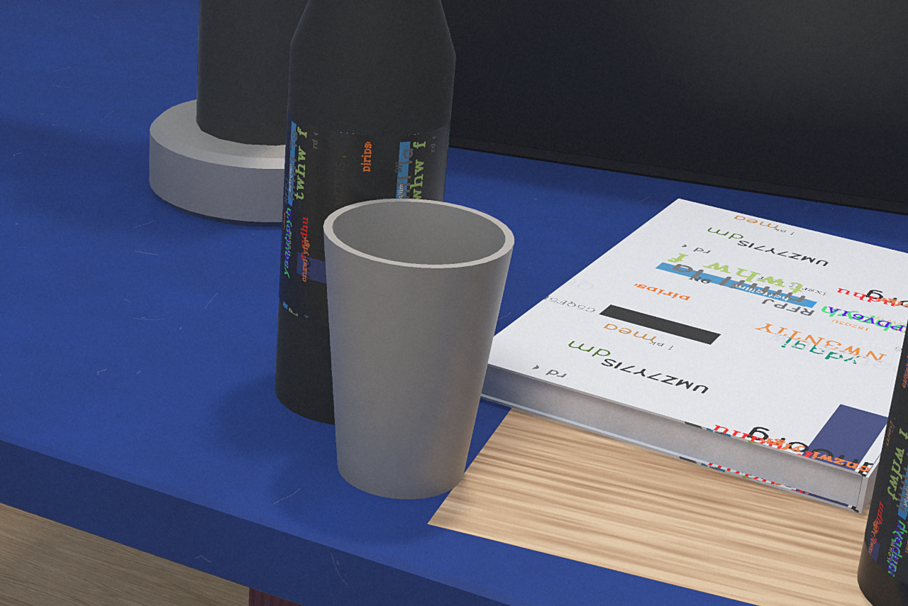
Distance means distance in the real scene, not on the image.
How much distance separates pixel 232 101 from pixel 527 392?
24.8 centimetres

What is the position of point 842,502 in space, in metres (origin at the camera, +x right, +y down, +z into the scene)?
(0.141, 0.072, 0.626)

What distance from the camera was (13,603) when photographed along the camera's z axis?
204.6 cm

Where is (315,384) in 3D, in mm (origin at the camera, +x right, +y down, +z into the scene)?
(-52, 30, 648)

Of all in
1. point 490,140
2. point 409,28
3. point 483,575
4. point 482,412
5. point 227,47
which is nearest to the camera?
point 483,575

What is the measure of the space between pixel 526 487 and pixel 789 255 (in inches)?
9.88

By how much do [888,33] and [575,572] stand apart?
41.6cm

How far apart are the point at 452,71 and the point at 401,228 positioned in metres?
0.060

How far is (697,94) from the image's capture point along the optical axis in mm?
916

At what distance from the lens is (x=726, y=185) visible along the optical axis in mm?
943

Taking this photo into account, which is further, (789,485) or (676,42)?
(676,42)

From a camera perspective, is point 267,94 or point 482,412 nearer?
point 482,412

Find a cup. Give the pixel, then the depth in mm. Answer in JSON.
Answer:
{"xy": [410, 338], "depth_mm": 572}

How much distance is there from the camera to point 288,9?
0.816 m

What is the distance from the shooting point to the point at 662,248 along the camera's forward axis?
0.808 metres

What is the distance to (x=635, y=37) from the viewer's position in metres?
0.905

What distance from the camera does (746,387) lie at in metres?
0.674

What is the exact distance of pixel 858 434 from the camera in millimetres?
644
